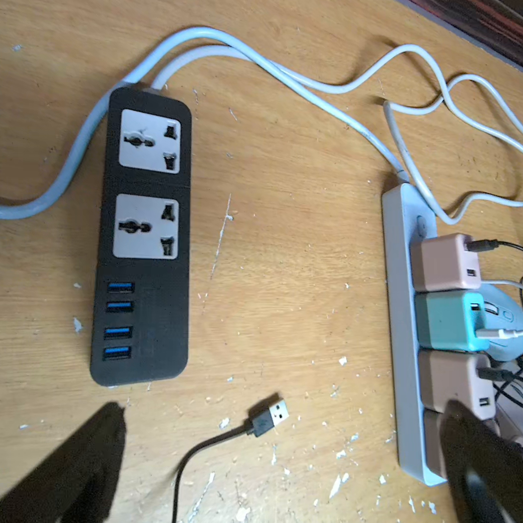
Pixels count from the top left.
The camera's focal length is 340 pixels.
How much further along its pointing direction must the tool tip go to reach the level of the blue mouse at (x=502, y=311)? Measure in cm. Format: JSON
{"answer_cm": 19.4}
how far is the blue mouse at (x=502, y=311) off the gripper centerline, left or right? Measure in cm. Format: JSON Use signs: + is right.
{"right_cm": 21.9}
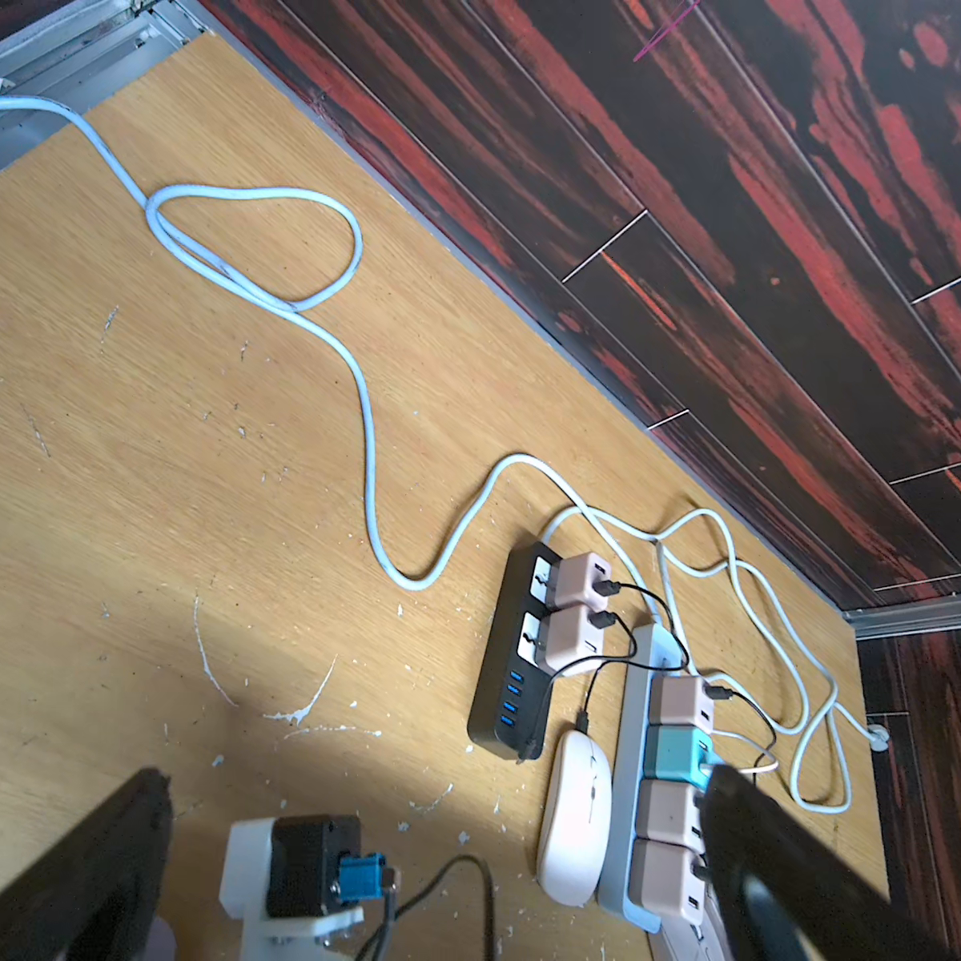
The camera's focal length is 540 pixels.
How much further along its pointing direction must the tool tip go to reach the level of the black power strip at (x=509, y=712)? Measure in cm. Format: JSON
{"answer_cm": 22.3}
how far is the black power strip off the gripper centerline, left or right? Measure in cm. Format: JSON Count right as positive.
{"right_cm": 6.3}
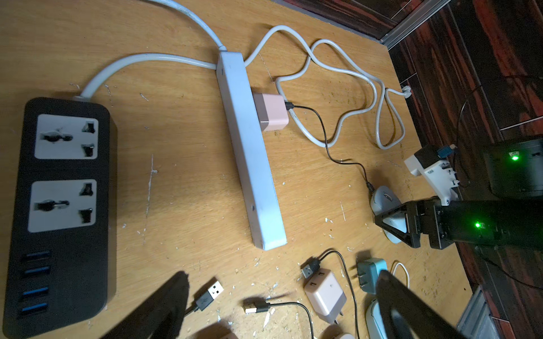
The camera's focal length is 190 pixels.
How much further along its pointing direction must the tool tip go to reach the level of the power strip at (x=264, y=218)? Measure in cm. Format: JSON
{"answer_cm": 9.9}
how far is the pink charger off the gripper centerline, left or right? Measure in cm. Format: JSON Use signs: + is right.
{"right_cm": -1.0}
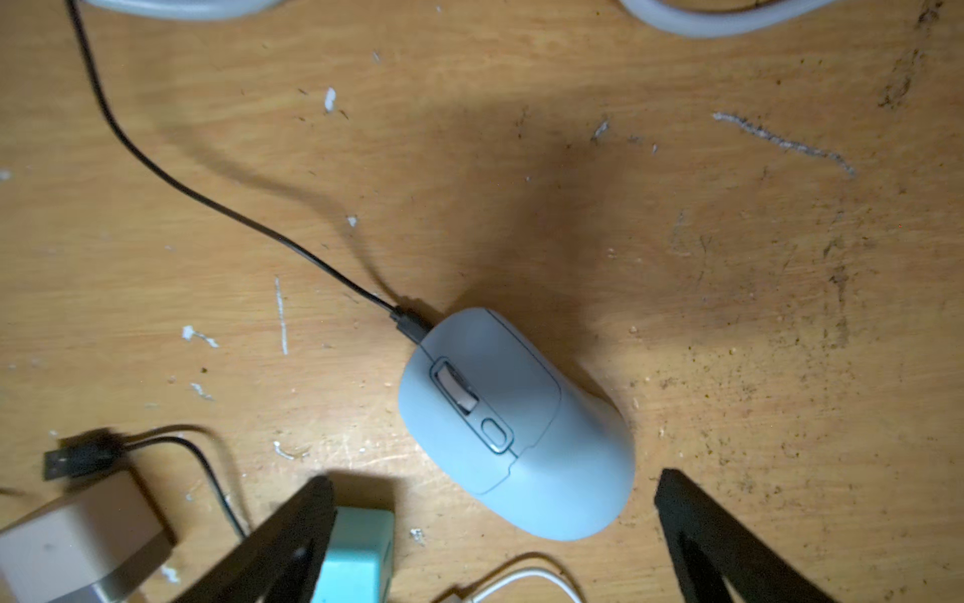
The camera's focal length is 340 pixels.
How much further along its pointing direction must the tool tip go to reach the level of the teal charger? Measure in cm. Format: JSON
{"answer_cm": 1.1}
how far is the wireless mouse at (x=530, y=442) off the gripper centerline, left or right? Measure in cm. Format: JSON Positive means right.
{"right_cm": 1.4}
